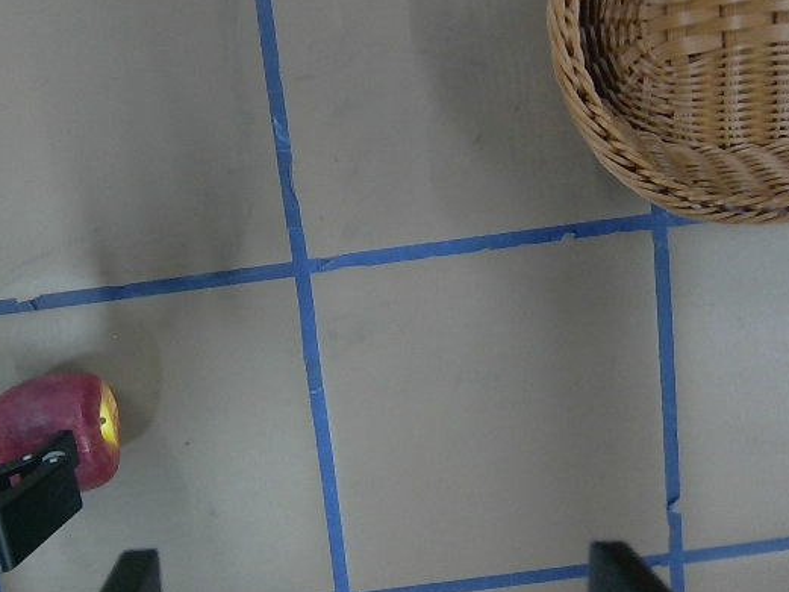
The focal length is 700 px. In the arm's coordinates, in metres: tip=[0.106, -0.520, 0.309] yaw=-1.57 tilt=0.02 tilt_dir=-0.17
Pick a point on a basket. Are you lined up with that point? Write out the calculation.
Basket: at (676, 38)
Where the gripper would land: (335, 353)
Offset right in the image ~ 0.211 m
Offset up in the image ~ 0.192 m
Image right, in the arm's axes = (cos(yaw), sin(yaw)) = (cos(-1.57), sin(-1.57)) = (0.001, -1.000)
Image up, in the arm's axes = (-sin(yaw), cos(yaw)) = (1.000, 0.001)
Move = offset right * image right + offset up * image up = 0.211 * (0.001, -1.000) + 0.192 * (1.000, 0.001) = (0.192, -0.211) m
Goal = tip + move = (0.106, -0.520) + (0.192, -0.211) = (0.298, -0.731) m
Length of the move = sqrt(0.192**2 + (-0.211)**2) = 0.285 m
Lined up (within 0.02 m)? 0.285 >= 0.02, so no
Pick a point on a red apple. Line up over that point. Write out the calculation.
Red apple: at (44, 406)
Where the gripper would land: (335, 353)
Offset right in the image ~ -0.173 m
Offset up in the image ~ -0.018 m
Image right, in the arm's axes = (cos(yaw), sin(yaw)) = (cos(-1.57), sin(-1.57)) = (0.001, -1.000)
Image up, in the arm's axes = (-sin(yaw), cos(yaw)) = (1.000, 0.001)
Move = offset right * image right + offset up * image up = -0.173 * (0.001, -1.000) + (-0.018) * (1.000, 0.001) = (-0.018, 0.173) m
Goal = tip + move = (0.106, -0.520) + (-0.018, 0.173) = (0.088, -0.347) m
Length of the move = sqrt((-0.018)**2 + 0.173**2) = 0.174 m
Lined up already (within 0.02 m)? 0.174 >= 0.02, so no
